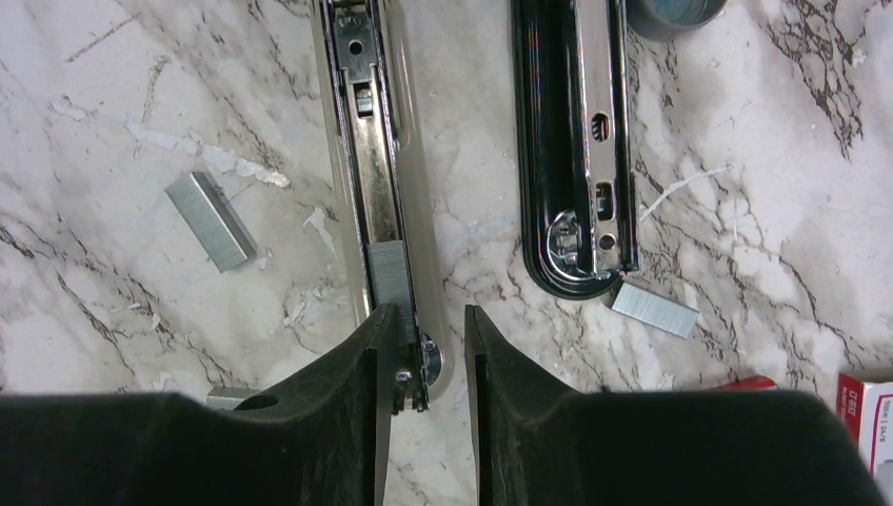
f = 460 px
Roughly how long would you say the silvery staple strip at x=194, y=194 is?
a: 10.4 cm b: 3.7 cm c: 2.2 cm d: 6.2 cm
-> b
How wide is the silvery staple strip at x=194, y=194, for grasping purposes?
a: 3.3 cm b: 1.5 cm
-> b
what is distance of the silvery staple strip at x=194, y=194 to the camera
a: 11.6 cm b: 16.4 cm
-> b
